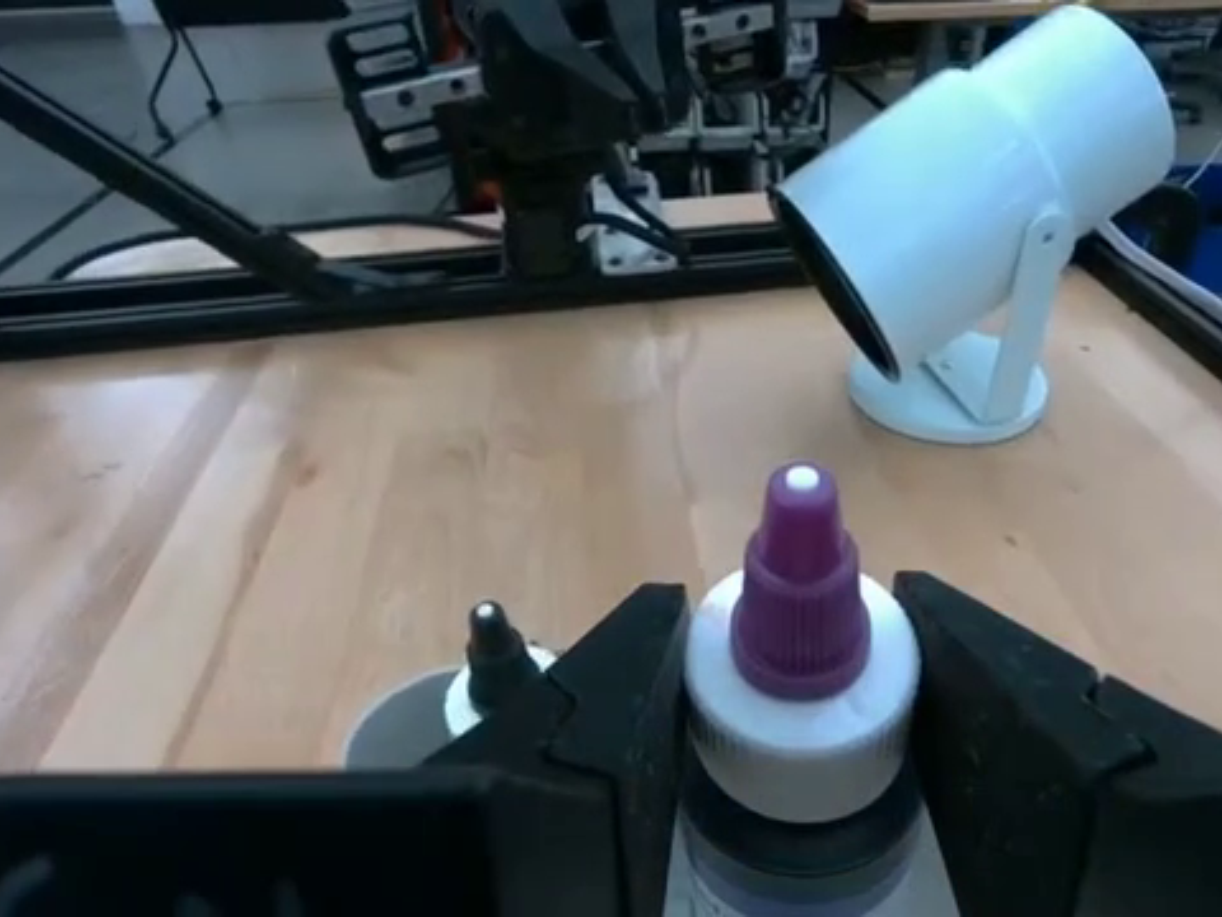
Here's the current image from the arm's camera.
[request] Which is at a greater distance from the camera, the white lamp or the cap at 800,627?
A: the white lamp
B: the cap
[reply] A
